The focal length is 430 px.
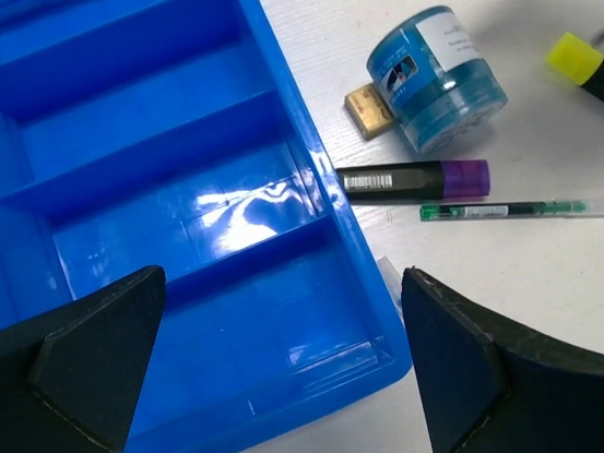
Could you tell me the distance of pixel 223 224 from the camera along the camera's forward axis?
301 mm

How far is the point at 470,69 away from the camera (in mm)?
254

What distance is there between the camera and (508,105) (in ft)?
1.040

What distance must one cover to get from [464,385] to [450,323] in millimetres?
15

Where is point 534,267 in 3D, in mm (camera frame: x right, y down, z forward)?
(162, 29, 298)

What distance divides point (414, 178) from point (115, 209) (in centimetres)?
21.1

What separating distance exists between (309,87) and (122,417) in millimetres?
264

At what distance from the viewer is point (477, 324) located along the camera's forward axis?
9.2 centimetres

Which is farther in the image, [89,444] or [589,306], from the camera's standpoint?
[589,306]

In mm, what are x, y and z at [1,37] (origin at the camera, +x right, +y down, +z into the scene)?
(-232, -146, 325)

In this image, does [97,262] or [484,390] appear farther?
[97,262]

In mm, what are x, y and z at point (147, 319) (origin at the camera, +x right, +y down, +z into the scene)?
(-48, 29, 133)

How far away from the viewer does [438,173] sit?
11.56 inches

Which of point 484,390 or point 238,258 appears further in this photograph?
point 238,258

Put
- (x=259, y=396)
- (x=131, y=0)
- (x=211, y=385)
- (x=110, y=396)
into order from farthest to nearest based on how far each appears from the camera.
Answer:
1. (x=131, y=0)
2. (x=211, y=385)
3. (x=259, y=396)
4. (x=110, y=396)

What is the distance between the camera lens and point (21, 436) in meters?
0.074

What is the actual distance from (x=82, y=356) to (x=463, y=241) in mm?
264

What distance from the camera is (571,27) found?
32.6cm

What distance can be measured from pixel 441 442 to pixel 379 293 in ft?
0.352

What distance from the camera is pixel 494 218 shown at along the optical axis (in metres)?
0.302

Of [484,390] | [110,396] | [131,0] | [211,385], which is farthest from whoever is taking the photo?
[131,0]

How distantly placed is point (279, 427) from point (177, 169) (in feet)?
0.606

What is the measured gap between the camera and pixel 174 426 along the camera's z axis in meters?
0.262
